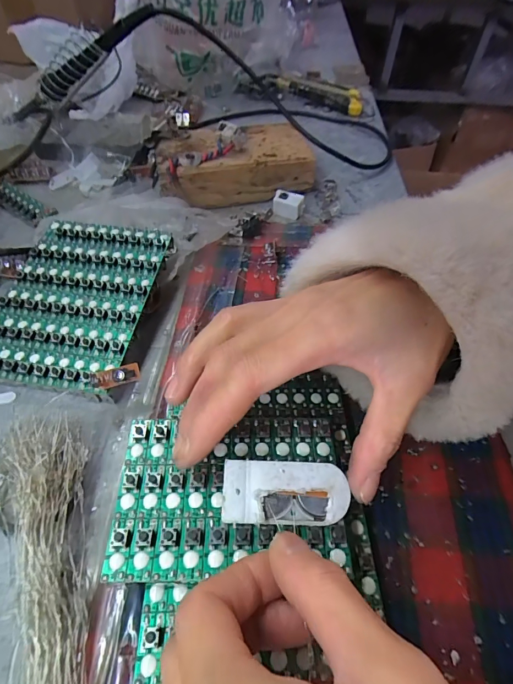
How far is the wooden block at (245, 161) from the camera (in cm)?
36.2
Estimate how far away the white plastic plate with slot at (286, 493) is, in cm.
15.1
